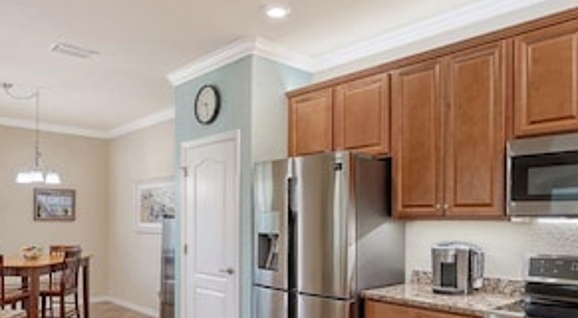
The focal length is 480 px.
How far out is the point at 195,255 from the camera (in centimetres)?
408

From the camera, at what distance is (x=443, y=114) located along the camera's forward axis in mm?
2896

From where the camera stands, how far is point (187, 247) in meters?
4.19

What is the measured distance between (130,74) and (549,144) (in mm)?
3512

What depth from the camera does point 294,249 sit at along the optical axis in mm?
3138

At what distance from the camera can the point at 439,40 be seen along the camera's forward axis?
339cm

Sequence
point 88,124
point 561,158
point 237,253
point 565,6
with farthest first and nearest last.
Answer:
point 88,124 > point 237,253 > point 565,6 > point 561,158

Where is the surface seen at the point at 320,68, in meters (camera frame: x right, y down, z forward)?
(0.24, -0.73, 4.12)

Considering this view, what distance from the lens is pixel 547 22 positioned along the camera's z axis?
2574 mm

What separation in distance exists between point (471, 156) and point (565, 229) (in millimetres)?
628

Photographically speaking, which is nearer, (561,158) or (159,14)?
(561,158)

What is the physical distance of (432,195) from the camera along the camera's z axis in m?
2.89

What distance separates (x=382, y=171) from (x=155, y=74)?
2.48 m

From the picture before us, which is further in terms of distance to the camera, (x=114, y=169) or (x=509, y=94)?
(x=114, y=169)

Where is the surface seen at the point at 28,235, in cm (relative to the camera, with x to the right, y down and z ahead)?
(-357, 106, 619)

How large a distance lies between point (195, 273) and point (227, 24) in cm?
207

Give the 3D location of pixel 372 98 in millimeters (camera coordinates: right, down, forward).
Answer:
(531, -378, 3243)

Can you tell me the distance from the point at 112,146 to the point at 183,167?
3291 mm

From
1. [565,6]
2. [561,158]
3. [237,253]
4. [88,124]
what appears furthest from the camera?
[88,124]

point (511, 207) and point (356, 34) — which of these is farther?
point (356, 34)

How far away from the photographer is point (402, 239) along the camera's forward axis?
10.8ft

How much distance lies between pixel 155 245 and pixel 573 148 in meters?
4.97

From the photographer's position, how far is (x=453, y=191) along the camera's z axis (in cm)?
280
